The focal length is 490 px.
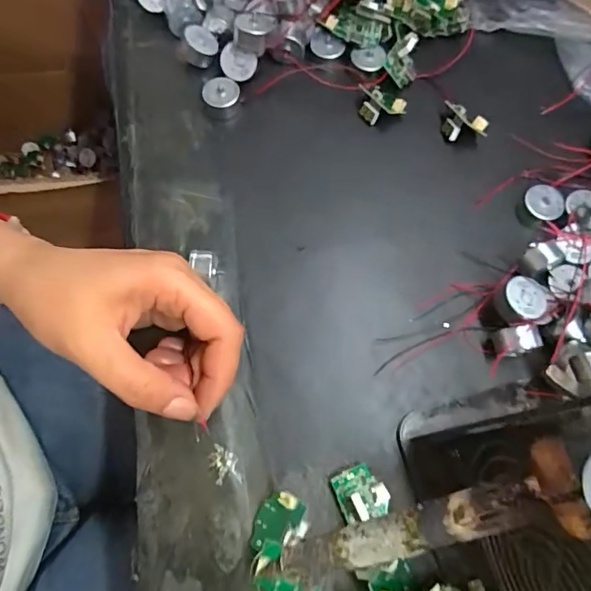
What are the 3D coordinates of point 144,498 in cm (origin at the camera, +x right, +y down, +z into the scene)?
(-7.6, 10.3, 24.7)

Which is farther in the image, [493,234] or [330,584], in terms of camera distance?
[493,234]

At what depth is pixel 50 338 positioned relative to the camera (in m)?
0.21

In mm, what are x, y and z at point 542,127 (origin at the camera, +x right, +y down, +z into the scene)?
(160, -109, 316)

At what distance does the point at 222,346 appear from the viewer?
215mm

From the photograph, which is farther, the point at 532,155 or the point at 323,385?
the point at 532,155

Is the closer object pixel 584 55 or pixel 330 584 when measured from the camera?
pixel 330 584

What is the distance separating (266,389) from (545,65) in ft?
0.93

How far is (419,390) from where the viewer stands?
0.27 metres

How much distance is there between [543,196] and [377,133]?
0.363 ft

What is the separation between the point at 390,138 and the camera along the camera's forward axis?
1.062 feet

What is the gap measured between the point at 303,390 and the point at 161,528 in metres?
0.10

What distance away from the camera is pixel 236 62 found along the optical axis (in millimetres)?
322

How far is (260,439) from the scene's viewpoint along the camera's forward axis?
25.7cm

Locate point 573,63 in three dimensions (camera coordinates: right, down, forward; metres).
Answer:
(0.198, -0.165, 0.348)

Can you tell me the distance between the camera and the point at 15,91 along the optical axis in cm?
63.7

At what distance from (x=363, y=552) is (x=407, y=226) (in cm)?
20.4

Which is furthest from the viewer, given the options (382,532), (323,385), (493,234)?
(493,234)

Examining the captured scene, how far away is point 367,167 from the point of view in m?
0.31

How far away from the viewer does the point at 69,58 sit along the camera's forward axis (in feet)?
1.94

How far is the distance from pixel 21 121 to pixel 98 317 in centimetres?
61.4

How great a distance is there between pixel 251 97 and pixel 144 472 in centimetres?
24.3

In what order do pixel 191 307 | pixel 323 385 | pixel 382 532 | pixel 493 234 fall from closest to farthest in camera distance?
1. pixel 382 532
2. pixel 191 307
3. pixel 323 385
4. pixel 493 234
